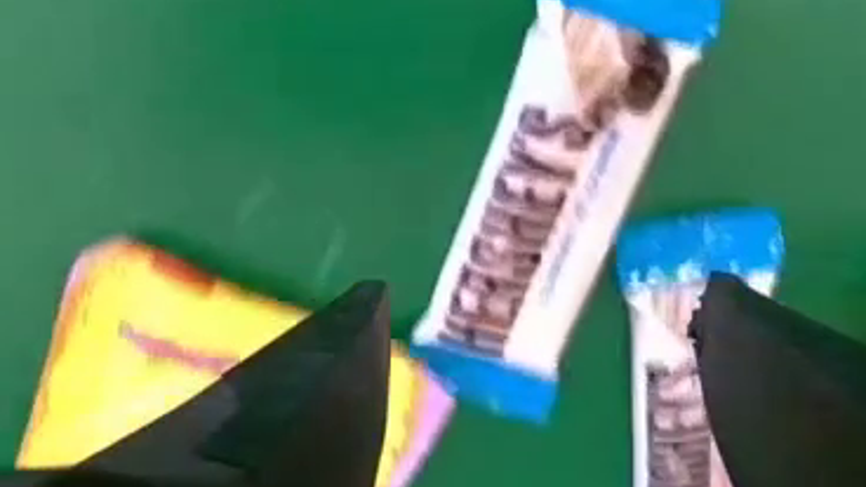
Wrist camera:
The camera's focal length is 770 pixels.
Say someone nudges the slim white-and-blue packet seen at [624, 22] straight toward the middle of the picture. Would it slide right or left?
left
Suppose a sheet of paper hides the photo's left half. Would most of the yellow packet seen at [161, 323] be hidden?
yes
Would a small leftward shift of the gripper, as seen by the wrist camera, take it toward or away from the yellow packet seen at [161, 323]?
toward
